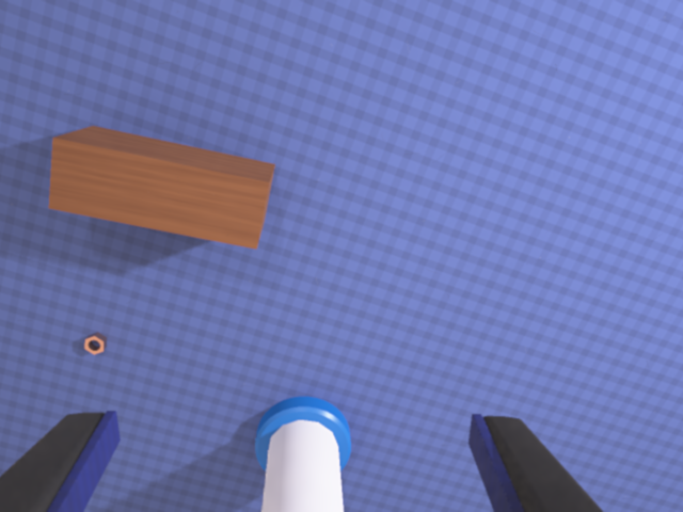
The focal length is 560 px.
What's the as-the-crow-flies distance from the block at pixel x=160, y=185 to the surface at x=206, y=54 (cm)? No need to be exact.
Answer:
Looks like 11 centimeters.
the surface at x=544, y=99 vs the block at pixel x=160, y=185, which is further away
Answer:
The surface at x=544, y=99 is the farther one.
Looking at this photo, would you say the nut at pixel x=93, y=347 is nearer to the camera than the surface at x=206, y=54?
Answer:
nope
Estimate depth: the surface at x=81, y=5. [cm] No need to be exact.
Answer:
40 centimeters or so.
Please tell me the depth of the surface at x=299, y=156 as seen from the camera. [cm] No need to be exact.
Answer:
45 centimeters.
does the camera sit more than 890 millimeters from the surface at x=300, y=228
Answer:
nope
